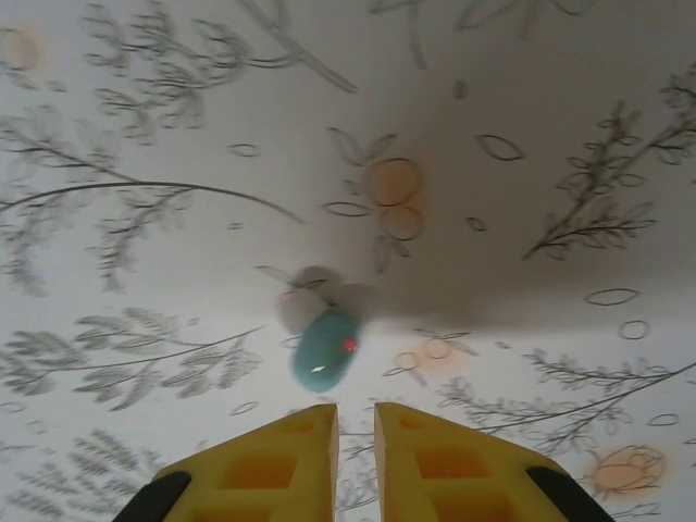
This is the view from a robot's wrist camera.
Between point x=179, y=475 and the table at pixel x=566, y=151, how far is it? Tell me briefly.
About 9 centimeters apart.
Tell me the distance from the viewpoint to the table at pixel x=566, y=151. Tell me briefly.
I'd say 9 centimeters.
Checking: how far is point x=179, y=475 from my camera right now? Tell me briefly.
It's 6 centimeters away.
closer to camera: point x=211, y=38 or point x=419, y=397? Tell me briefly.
Point x=211, y=38 is closer.
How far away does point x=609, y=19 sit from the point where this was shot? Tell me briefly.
Approximately 8 centimeters.
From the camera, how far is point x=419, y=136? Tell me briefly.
Estimated at 9 centimeters.
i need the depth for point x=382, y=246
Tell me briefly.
Its depth is about 10 centimeters.
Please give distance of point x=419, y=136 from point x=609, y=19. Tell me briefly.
It's about 4 centimeters.
